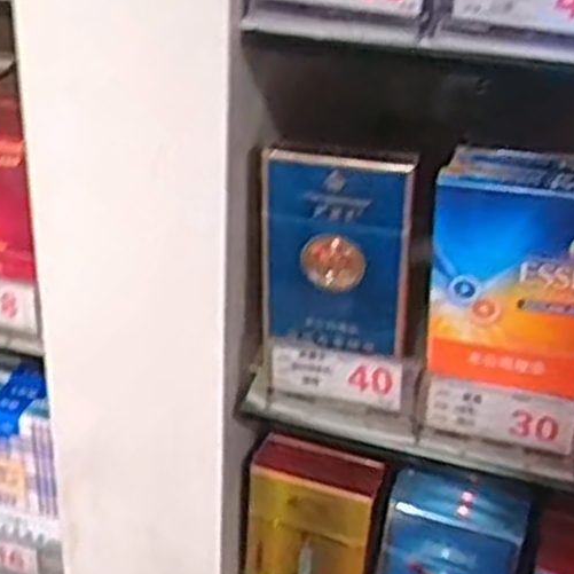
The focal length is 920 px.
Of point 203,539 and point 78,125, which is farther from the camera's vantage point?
point 203,539

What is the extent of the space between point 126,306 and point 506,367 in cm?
14.8

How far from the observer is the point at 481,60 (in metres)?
0.291

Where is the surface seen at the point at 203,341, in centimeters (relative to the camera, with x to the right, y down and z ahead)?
(-3.4, 2.1, 36.9)

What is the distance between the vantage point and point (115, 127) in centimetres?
32.9

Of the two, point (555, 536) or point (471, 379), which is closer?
point (471, 379)

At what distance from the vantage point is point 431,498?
1.375 ft

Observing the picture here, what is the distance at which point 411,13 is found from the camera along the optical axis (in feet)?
0.943

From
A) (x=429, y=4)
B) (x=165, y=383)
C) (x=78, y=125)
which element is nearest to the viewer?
(x=429, y=4)

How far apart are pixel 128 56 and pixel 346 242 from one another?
0.348 feet

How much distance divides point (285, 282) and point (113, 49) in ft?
0.369

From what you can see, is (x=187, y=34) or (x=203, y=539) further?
(x=203, y=539)

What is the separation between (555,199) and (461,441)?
0.351ft

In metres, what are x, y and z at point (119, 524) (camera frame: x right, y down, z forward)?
(-0.079, 0.109, 0.434)

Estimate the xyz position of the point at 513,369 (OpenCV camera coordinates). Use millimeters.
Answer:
(82, 29, 348)

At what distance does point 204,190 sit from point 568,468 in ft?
0.561

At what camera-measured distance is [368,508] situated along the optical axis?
16.25 inches

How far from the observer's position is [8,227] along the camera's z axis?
0.383 metres

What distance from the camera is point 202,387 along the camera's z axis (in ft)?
1.250

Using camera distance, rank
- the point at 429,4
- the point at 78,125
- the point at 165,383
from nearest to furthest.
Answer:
the point at 429,4, the point at 78,125, the point at 165,383

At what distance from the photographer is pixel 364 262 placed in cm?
34.8

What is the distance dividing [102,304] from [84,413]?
0.060 metres

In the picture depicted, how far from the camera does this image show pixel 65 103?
32.9cm
